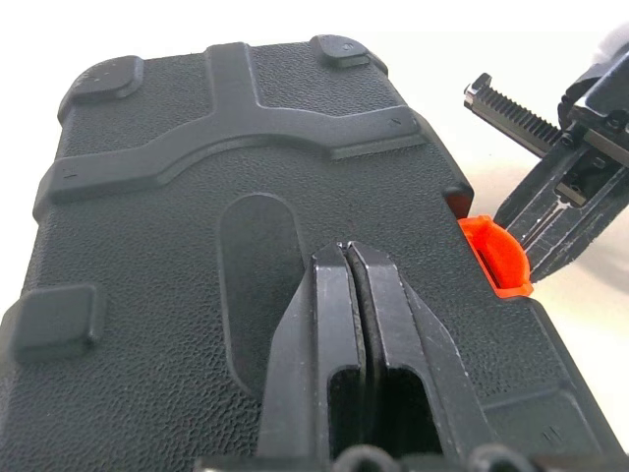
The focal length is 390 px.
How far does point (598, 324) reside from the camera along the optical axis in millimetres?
139

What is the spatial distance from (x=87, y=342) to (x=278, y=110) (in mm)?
100

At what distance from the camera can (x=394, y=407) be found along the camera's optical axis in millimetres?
61

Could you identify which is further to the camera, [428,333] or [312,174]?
[312,174]

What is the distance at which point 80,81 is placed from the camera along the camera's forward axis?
17.1 centimetres

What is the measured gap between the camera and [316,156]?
0.14 m

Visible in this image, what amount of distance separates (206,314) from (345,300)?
0.156ft

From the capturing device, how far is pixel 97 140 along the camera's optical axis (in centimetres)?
14.6

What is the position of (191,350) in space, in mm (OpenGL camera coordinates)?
(-30, -28, -96)

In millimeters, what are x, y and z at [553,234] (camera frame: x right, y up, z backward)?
(75, 1, -120)

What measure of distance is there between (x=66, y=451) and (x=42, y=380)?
0.02m

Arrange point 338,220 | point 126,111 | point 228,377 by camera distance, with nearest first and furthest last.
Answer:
point 228,377 < point 338,220 < point 126,111

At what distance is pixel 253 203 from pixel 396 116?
0.216 ft

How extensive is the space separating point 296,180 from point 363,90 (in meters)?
0.06

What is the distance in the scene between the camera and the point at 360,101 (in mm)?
156

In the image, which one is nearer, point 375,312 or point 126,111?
point 375,312

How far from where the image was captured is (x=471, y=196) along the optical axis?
13.3cm

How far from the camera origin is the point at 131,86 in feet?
0.55

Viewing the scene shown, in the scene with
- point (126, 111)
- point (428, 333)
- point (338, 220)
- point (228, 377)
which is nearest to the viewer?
point (428, 333)

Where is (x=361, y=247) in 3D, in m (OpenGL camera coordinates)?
(0.012, -0.002, -0.094)

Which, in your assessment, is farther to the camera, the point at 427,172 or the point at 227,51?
the point at 227,51

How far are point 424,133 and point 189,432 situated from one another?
0.12 m

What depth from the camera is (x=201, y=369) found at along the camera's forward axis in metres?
0.09
